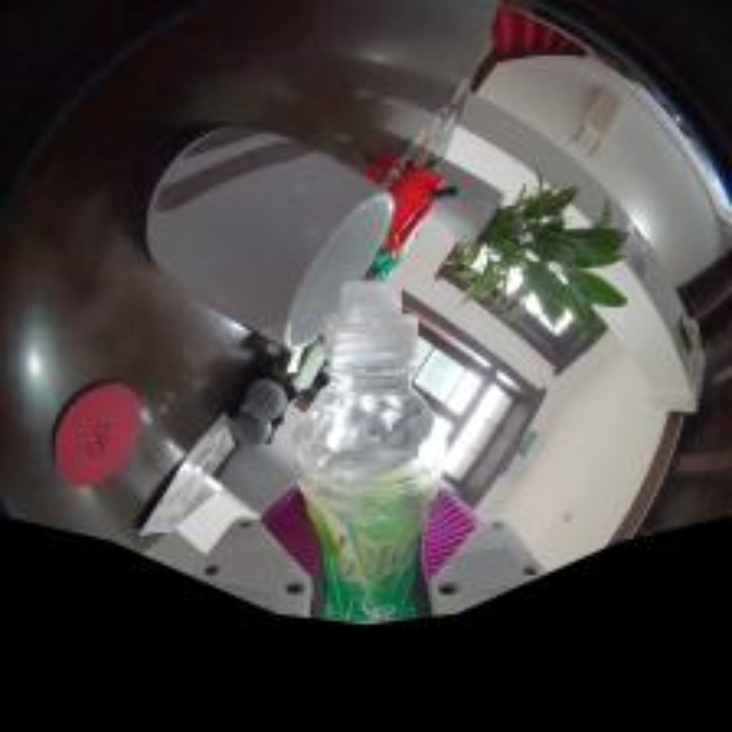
Q: What distance is the leafy green plant near 540,253 from the camera at? Measure in feet.
A: about 1.4 feet
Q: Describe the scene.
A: A fisheye view shows a gripper with purple pads holding a bottle near a dark, shiny table. A large grey-white cup-shaped container and a red round disc are on the table. Behind them is a room with pale walls, bright windows and a leafy green plant, and the view is tilted.
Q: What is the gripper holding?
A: The gripper is holding a clear plastic bottle with a green label.
Q: From the camera, how far is point 279,246? Measure in feet.
A: about 0.3 feet
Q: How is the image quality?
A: Slightly blurry, with strong fisheye distortion
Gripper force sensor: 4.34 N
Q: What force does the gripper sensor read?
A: 4.34 N
